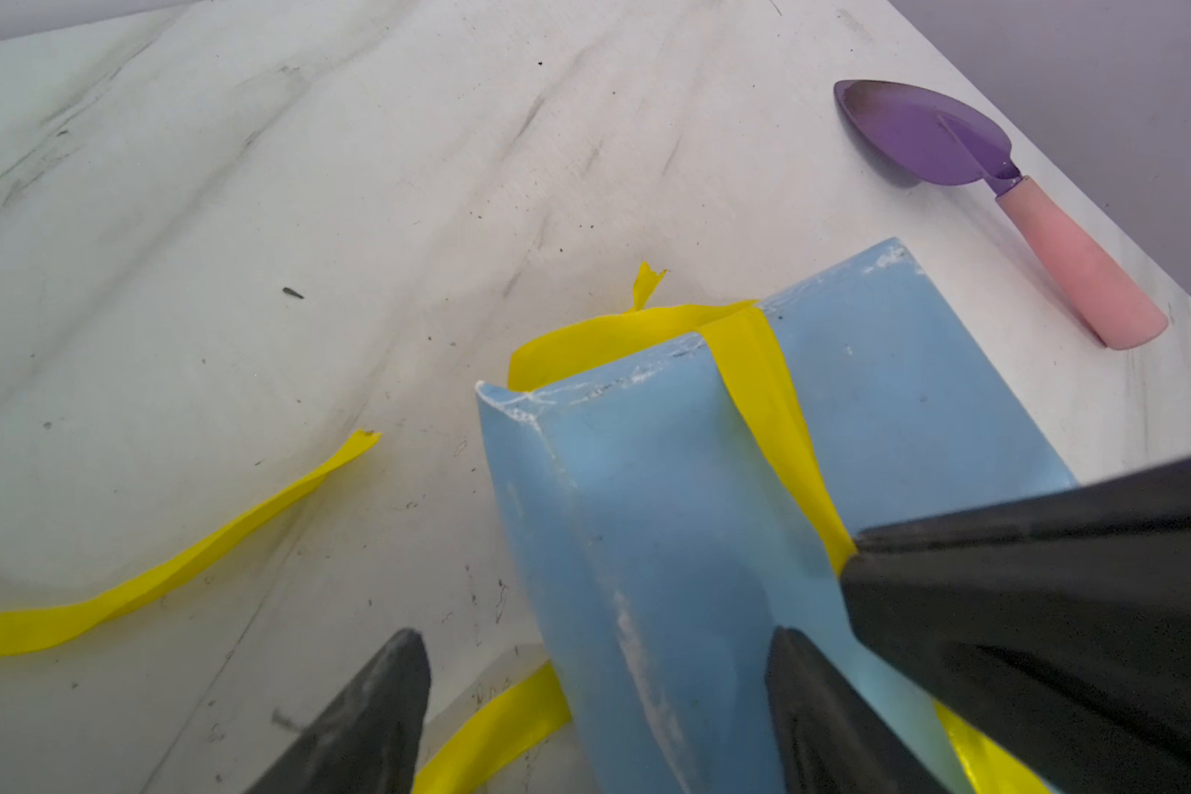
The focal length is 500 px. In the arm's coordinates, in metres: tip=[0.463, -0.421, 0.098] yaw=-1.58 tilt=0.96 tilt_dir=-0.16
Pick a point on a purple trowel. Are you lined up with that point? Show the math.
Purple trowel: at (925, 129)
Where the gripper would land if it went straight down: (607, 657)
Offset right in the picture: about 0.191 m
Offset up in the picture: about 0.243 m
Picture right, in the arm's axes = (cos(yaw), sin(yaw)) = (cos(-1.58), sin(-1.58)) = (-0.009, -1.000)
Picture up, in the arm's axes = (-sin(yaw), cos(yaw)) = (1.000, -0.009)
Move = offset right * picture right + offset up * picture up = 0.191 * (-0.009, -1.000) + 0.243 * (1.000, -0.009) = (0.241, -0.193) m
Target = tip + move = (0.463, -0.421) + (0.241, -0.193) = (0.704, -0.614) m
Length of the move = sqrt(0.241^2 + (-0.193)^2) = 0.309 m
Lined up (within 0.02 m)? 0.309 >= 0.02, so no
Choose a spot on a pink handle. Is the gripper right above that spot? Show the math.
Pink handle: at (1112, 304)
Where the gripper would land if it went straight down: (607, 657)
Offset right in the picture: about 0.284 m
Offset up in the picture: about 0.153 m
Picture right, in the arm's axes = (cos(yaw), sin(yaw)) = (cos(-1.58), sin(-1.58)) = (-0.009, -1.000)
Picture up, in the arm's axes = (-sin(yaw), cos(yaw)) = (1.000, -0.009)
Move = offset right * picture right + offset up * picture up = 0.284 * (-0.009, -1.000) + 0.153 * (1.000, -0.009) = (0.150, -0.285) m
Target = tip + move = (0.463, -0.421) + (0.150, -0.285) = (0.613, -0.706) m
Length of the move = sqrt(0.150^2 + (-0.285)^2) = 0.322 m
Lined up (within 0.02 m)? 0.322 >= 0.02, so no
